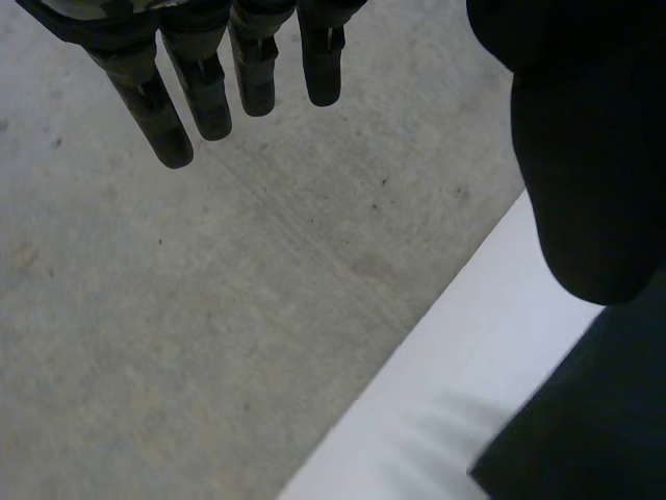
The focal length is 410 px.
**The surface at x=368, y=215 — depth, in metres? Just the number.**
0.572

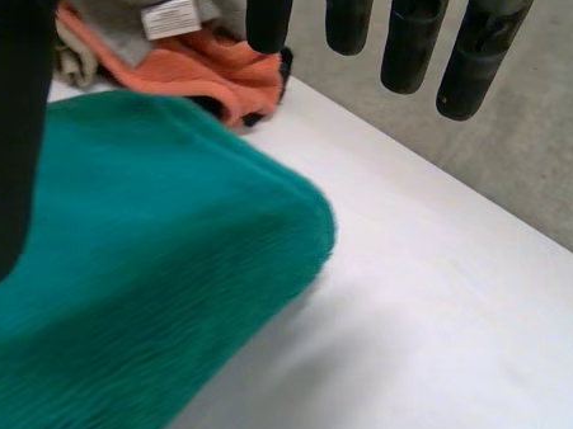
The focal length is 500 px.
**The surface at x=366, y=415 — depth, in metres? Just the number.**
0.231

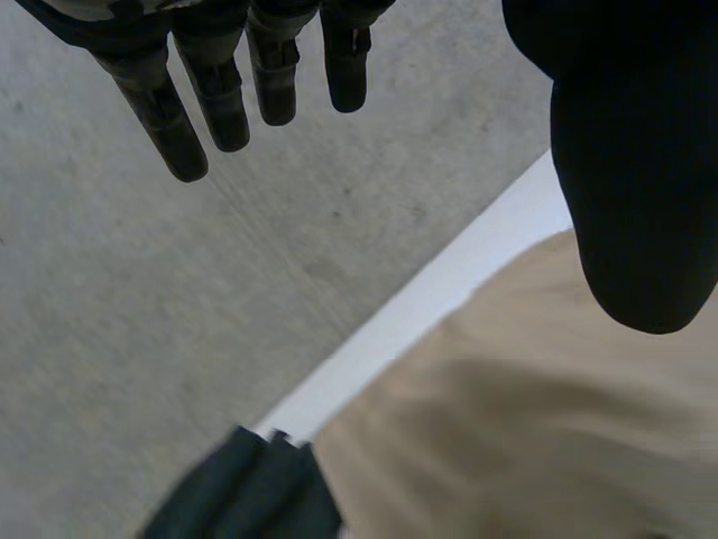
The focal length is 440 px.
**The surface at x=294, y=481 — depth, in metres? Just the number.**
0.333

